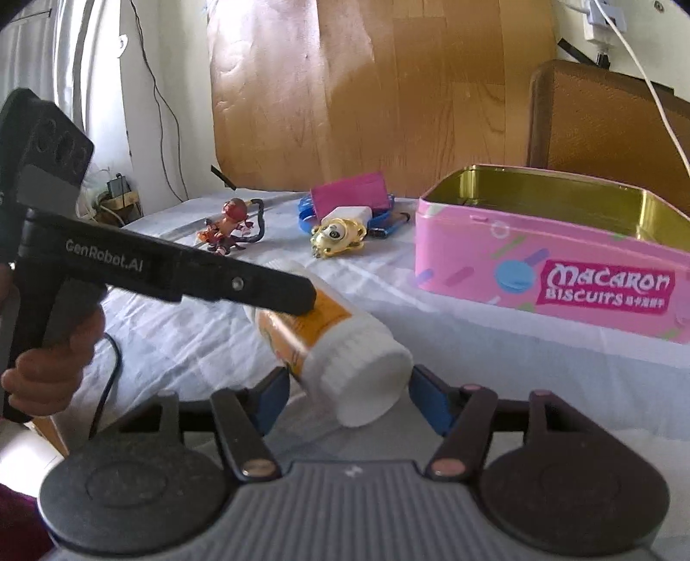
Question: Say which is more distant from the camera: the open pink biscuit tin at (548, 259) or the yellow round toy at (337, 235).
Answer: The yellow round toy.

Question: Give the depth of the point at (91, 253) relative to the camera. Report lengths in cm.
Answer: About 8.7 centimeters.

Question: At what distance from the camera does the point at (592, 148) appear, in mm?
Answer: About 341 millimeters.

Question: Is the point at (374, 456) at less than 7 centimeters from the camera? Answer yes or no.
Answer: No.

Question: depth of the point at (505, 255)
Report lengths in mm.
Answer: About 190 millimeters.

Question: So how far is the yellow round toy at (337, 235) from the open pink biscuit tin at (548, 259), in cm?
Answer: About 20.5 centimeters.

